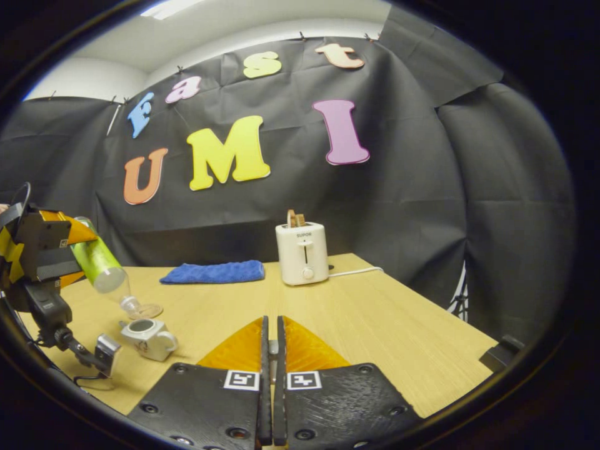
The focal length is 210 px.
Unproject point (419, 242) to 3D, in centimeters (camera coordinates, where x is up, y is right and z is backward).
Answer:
(-6.5, 41.5, -60.0)

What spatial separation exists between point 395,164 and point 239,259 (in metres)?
0.70

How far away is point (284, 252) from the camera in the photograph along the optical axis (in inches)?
19.06

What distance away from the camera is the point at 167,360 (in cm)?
16.1

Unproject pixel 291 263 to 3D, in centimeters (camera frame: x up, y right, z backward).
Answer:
(-10.7, -2.0, -47.8)

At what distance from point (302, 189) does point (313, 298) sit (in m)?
0.42

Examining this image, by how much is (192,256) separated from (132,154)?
2.510 feet

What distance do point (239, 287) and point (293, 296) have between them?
0.544 feet

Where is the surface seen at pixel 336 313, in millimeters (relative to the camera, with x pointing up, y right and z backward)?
(-175, 68, -315)

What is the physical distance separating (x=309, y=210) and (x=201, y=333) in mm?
542

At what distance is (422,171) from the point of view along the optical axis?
0.58 meters

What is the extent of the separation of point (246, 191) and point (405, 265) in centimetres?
65.1

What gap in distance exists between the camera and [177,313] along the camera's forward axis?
0.32m

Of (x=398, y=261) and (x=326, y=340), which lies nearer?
(x=326, y=340)

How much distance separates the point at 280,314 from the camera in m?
0.33

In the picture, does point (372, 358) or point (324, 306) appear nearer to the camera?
point (372, 358)

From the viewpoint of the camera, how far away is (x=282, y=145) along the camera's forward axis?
681 mm

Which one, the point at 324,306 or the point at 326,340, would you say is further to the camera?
the point at 324,306

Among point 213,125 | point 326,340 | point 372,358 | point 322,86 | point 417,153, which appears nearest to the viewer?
point 372,358

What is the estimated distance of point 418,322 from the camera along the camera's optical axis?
9.17 inches

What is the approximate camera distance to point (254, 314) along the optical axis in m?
0.34

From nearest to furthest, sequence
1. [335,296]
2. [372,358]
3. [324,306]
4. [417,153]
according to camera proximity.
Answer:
[372,358]
[324,306]
[335,296]
[417,153]

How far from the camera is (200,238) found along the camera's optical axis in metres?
0.71
